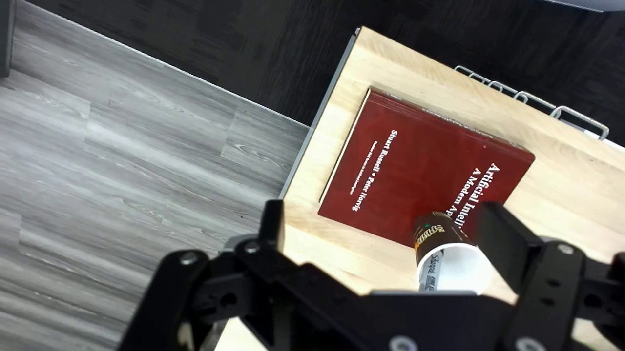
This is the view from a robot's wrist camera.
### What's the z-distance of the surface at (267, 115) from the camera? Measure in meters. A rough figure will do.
Approximately 1.4 m.

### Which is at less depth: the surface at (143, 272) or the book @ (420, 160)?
The book @ (420, 160), by the look of it.

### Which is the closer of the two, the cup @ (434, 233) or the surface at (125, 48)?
The cup @ (434, 233), I think.

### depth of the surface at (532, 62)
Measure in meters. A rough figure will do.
Around 1.3 m.

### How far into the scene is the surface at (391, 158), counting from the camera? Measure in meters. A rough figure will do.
Approximately 0.5 m.

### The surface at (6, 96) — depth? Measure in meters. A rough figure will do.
I'd estimate 1.4 m.

